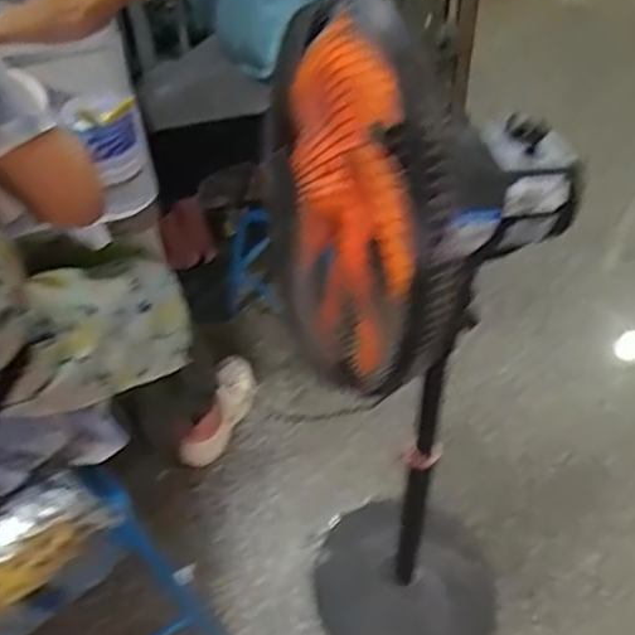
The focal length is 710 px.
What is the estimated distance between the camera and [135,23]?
138.7 cm

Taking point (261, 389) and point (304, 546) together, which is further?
point (261, 389)

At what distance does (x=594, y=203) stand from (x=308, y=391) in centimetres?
95.3

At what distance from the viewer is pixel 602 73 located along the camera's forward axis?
1.799 metres

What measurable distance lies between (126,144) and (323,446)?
2.722 feet

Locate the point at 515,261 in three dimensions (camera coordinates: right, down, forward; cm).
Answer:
(52.9, -15.0, 192.9)

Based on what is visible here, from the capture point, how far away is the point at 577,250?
6.495 feet

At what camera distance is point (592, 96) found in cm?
182.6

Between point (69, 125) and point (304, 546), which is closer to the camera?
point (69, 125)

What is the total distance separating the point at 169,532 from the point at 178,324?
507 millimetres

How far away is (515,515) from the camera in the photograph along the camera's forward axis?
4.782ft

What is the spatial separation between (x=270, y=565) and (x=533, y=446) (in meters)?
0.616

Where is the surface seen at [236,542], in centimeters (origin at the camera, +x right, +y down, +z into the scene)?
(-16.5, 45.6, 144.4)

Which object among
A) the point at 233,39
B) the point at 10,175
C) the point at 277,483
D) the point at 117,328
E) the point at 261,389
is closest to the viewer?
the point at 10,175

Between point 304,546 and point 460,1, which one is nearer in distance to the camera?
point 304,546

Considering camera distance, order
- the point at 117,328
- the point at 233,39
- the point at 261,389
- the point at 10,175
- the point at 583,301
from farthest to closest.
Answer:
1. the point at 583,301
2. the point at 261,389
3. the point at 233,39
4. the point at 117,328
5. the point at 10,175

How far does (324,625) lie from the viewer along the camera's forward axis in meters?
1.321

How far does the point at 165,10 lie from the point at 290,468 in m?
1.311

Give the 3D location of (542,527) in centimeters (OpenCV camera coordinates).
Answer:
(44.5, 41.6, 143.8)

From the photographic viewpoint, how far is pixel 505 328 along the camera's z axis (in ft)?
5.719

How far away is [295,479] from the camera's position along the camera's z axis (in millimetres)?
1538

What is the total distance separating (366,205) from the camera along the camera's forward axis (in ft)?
1.741

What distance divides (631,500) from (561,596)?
0.266 m
